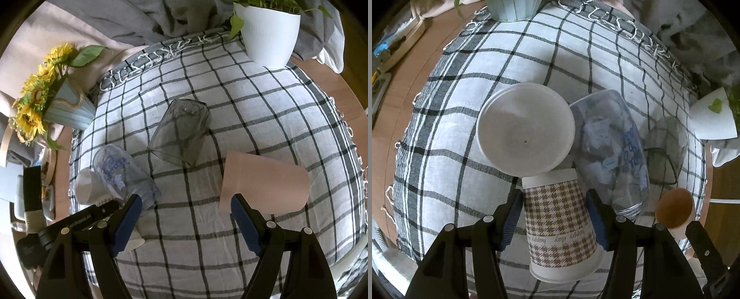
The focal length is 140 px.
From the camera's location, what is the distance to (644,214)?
177 mm

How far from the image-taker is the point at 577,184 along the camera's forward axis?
11.2 cm

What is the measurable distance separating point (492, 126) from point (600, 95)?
83 mm

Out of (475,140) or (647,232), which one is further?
(475,140)

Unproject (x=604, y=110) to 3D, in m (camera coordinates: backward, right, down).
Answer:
(-0.098, 0.038, -0.034)

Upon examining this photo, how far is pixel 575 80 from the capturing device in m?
0.17

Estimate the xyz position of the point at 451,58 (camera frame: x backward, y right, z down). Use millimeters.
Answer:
(-135, -160, -153)

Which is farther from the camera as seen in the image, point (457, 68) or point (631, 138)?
point (457, 68)

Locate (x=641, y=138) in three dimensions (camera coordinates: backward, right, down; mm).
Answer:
(-188, 135, -27)

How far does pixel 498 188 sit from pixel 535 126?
3.38 inches

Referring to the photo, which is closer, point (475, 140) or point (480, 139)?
point (480, 139)

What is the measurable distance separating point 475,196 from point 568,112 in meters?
0.13

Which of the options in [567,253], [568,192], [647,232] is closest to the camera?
[647,232]

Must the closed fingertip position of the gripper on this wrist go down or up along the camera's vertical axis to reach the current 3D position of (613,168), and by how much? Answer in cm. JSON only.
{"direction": "up", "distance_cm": 2.5}

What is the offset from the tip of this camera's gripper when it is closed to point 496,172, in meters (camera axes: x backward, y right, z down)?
(-0.011, -0.061, -0.017)

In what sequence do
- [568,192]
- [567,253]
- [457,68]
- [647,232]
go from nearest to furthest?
1. [647,232]
2. [567,253]
3. [568,192]
4. [457,68]

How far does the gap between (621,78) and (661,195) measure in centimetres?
21.5

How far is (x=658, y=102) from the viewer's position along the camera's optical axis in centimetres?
21.0

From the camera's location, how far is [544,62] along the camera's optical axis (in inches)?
6.53

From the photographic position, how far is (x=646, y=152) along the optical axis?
7.34 inches

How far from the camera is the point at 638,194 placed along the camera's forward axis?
0.10 m

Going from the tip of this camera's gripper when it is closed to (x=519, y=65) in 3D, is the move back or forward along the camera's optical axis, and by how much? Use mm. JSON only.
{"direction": "forward", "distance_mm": 27}

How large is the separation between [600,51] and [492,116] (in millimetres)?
226

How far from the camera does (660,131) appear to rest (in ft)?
0.52

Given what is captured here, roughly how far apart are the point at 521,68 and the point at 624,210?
0.20 m

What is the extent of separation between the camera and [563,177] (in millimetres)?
110

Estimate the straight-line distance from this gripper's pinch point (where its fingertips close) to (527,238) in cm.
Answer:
6.9
